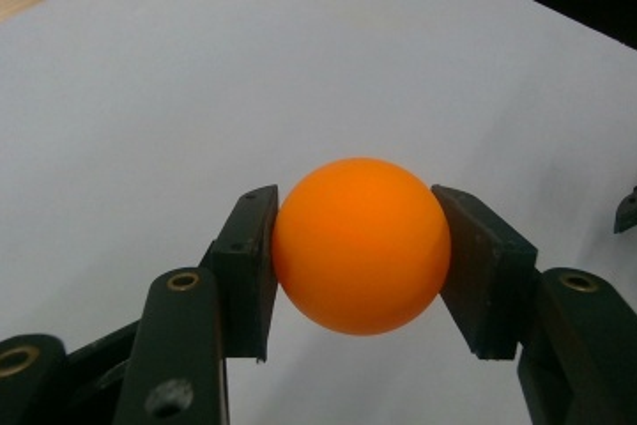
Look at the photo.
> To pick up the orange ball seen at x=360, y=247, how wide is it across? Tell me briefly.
Maybe 41 millimeters.
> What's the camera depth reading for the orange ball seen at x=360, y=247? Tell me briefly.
I'd estimate 81 millimeters.
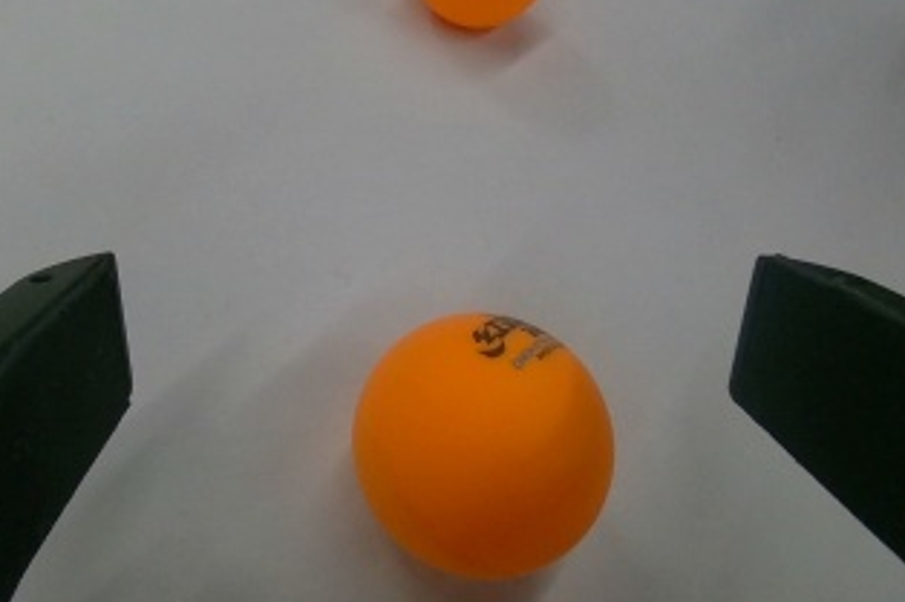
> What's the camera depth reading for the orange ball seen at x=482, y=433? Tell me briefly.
I'd estimate 84 millimeters.
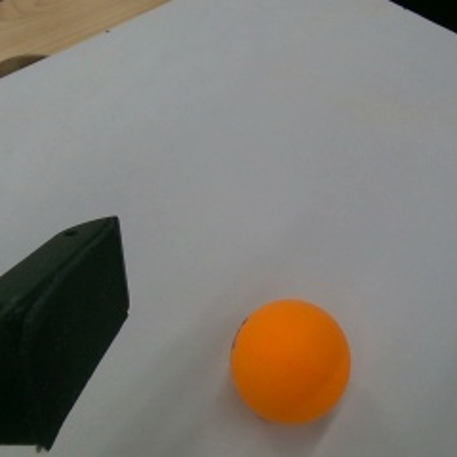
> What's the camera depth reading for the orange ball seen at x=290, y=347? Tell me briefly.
I'd estimate 126 millimeters.
